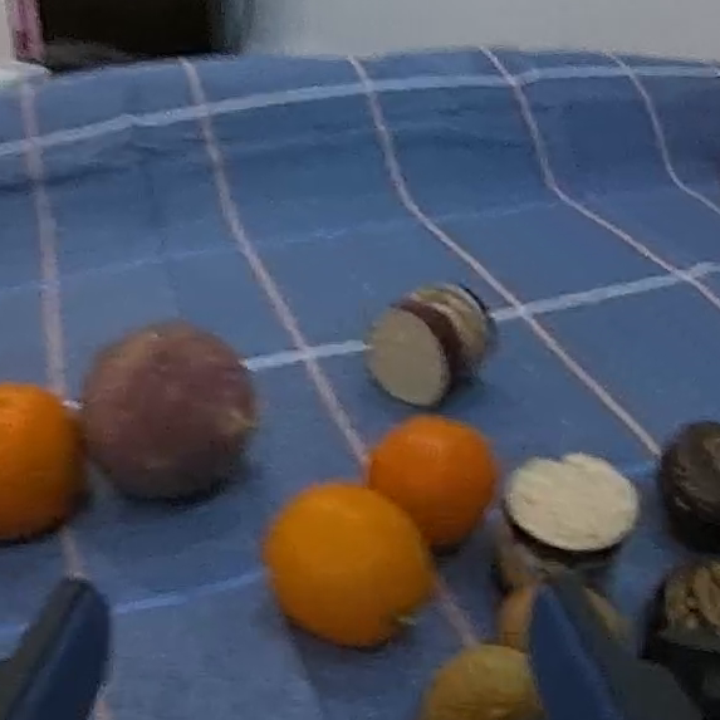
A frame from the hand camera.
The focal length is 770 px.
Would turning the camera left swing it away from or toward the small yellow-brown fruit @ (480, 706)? Away from.
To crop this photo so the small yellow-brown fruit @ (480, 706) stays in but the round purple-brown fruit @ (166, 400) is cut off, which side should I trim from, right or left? Left.
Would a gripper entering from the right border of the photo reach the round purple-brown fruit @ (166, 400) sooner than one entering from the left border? No.
